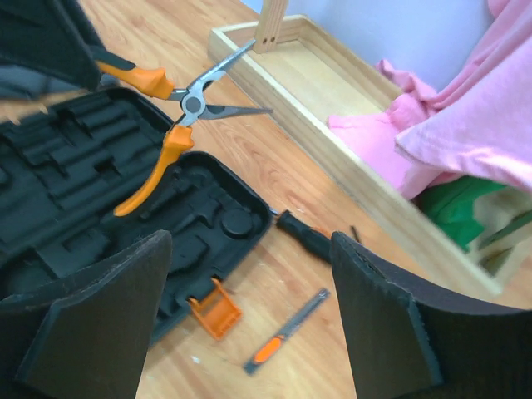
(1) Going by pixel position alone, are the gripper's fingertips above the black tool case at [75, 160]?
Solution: No.
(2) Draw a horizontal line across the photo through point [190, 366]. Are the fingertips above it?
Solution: Yes.
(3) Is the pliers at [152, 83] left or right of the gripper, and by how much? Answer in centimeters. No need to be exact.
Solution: 6 centimeters left or so.
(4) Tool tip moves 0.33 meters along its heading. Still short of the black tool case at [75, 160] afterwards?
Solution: No.
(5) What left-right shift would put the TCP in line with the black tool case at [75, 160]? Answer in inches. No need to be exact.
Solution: Around 8 inches left.
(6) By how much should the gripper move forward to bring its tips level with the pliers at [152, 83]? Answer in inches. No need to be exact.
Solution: Still 4 inches.
